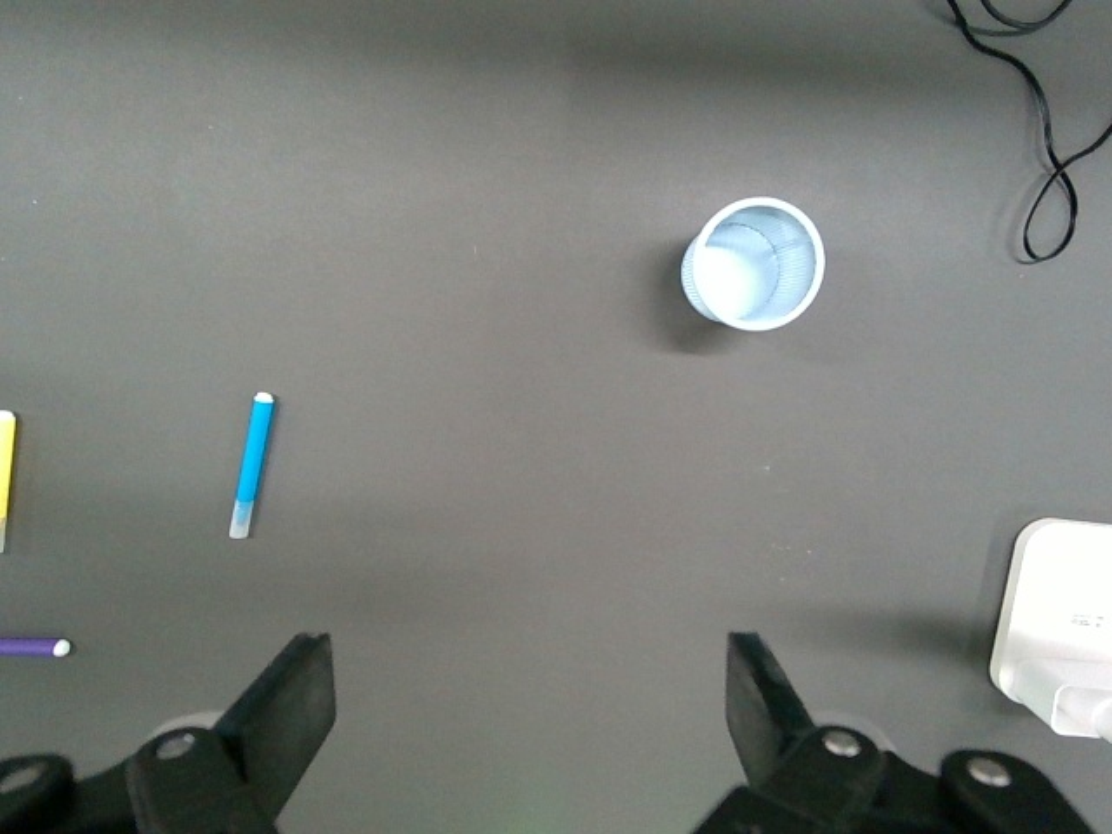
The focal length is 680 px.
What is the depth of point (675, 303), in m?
0.559
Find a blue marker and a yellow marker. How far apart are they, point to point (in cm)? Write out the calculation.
Blue marker: pixel (264, 400), depth ≈ 57.6 cm
Yellow marker: pixel (6, 416), depth ≈ 58.5 cm
Gap across the image ≈ 23.4 cm
Depth gap = 58.5 - 57.6 = 0.9 cm
Total distance = √(gap across the image² + depth gap²) = √(23.4² + 0.9²) = 23.4 cm
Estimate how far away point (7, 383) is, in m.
0.587
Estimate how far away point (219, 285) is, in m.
0.569
